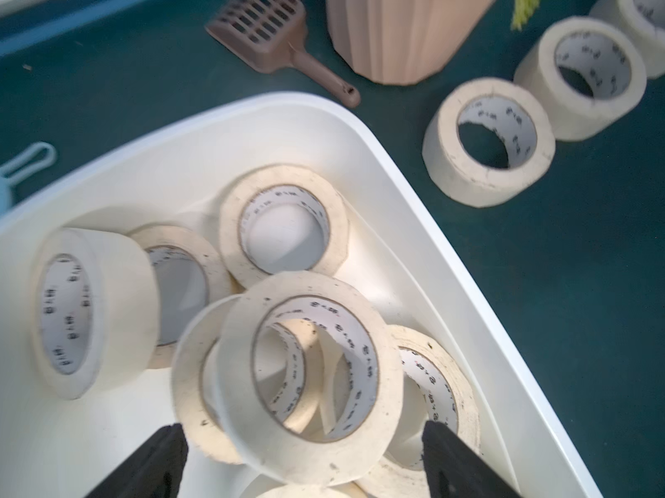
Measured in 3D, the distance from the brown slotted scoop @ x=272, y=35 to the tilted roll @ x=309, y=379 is 32.6 cm.
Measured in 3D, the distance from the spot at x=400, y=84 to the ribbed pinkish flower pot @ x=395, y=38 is 6.6 cm.
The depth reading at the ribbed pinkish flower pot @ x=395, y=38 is 27.0 cm.
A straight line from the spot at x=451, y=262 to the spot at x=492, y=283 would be 12.3 cm long.
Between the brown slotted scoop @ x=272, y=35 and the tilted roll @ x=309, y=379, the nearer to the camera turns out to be the tilted roll.
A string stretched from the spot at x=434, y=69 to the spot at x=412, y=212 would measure 20.0 cm.
